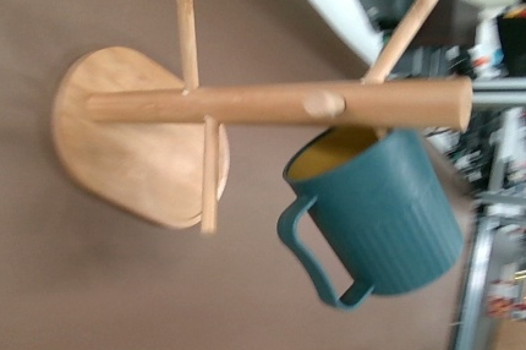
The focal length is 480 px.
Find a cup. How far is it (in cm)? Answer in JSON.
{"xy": [371, 193], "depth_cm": 25.4}
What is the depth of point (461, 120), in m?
0.219
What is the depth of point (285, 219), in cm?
26.8
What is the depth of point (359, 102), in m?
0.243
